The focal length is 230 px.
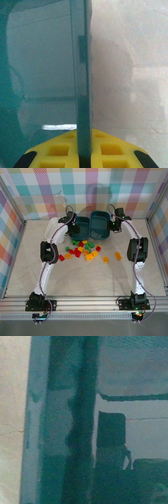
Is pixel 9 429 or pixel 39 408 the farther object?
pixel 9 429

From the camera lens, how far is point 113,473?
131 mm

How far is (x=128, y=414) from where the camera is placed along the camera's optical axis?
132mm

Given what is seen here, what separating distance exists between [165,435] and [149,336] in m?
0.059

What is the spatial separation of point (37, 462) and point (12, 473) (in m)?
0.073

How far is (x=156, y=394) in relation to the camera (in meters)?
0.133

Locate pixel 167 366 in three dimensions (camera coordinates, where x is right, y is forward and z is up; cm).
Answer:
(4.9, 13.3, 3.2)

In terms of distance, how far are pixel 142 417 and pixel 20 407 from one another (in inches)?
2.67

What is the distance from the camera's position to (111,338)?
5.28 inches

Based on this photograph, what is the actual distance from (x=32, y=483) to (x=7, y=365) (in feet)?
0.282

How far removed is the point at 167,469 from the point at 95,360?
0.246ft

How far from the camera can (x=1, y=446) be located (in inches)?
5.27

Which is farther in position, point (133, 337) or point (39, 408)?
point (133, 337)

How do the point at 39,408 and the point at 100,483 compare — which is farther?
the point at 100,483

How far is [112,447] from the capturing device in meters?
0.131

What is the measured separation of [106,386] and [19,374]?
4.8cm

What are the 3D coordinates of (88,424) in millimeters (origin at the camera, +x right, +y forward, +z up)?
(3, 131, -2)

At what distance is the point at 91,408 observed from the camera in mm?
132

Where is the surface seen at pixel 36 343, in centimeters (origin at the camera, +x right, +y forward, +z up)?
(-1.3, 6.8, 2.1)

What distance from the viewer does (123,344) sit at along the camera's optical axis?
0.439ft

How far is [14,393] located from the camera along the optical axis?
0.134 metres
